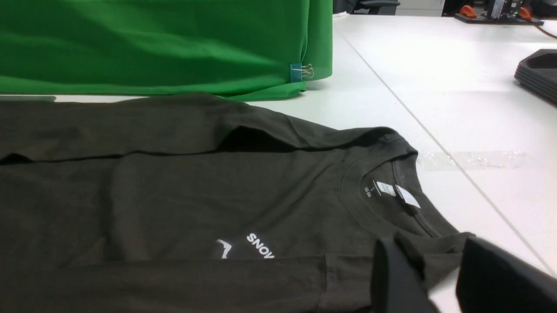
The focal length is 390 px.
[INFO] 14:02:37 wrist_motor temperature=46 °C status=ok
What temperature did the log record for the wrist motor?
The log recorded a wrist motor temperature of 46 °C.
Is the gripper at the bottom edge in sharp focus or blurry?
Blurry
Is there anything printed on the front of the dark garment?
Yes, there is a small white print with some lettering and a little white shape next to it.
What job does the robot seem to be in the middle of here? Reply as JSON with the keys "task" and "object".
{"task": "handling or folding clothing", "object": "dark shirt"}
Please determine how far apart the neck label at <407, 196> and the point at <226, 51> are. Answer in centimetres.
37.5 centimeters
